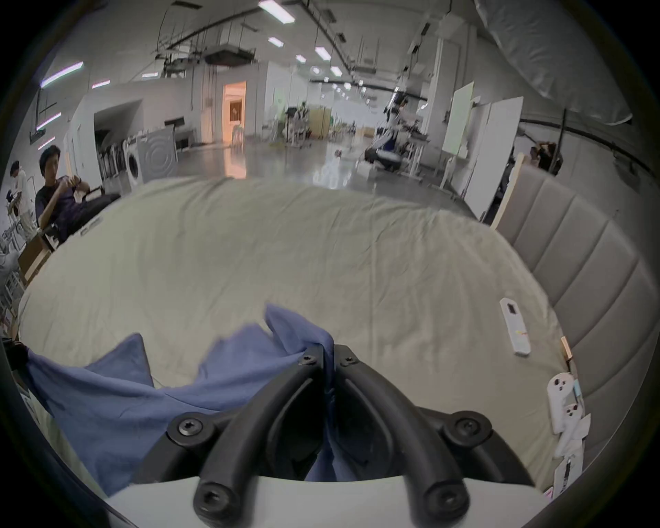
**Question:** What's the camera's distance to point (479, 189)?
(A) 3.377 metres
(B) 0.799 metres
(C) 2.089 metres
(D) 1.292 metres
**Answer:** (C)

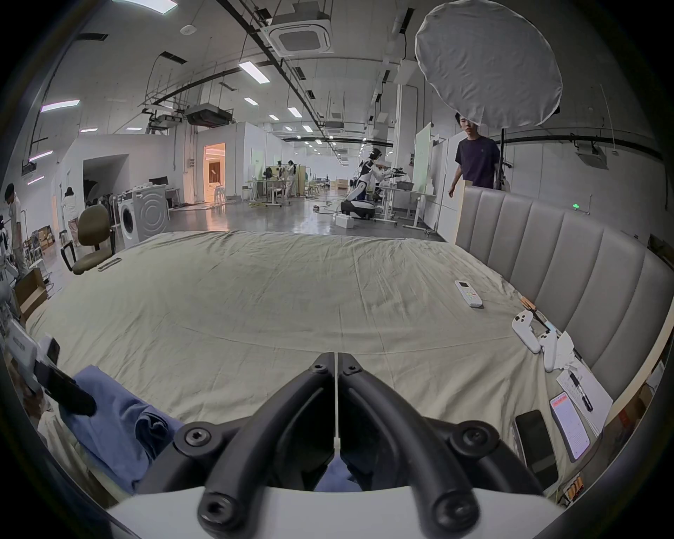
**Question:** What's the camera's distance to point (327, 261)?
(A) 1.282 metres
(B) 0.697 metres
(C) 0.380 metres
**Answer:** (B)

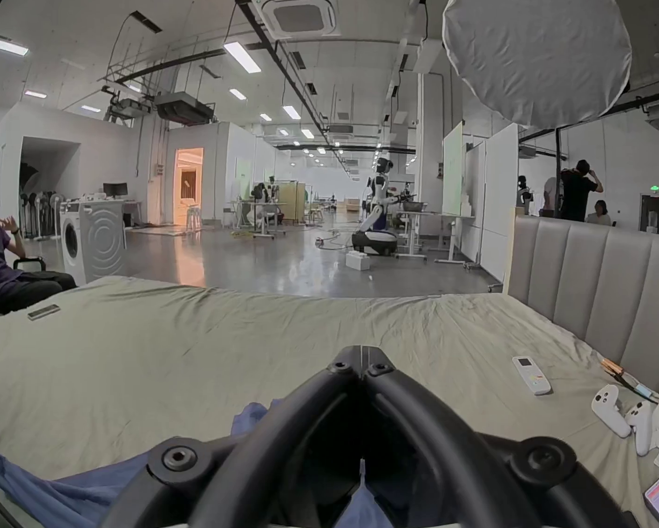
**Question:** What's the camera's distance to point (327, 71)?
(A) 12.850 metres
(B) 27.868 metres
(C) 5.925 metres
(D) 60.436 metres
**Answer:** (C)

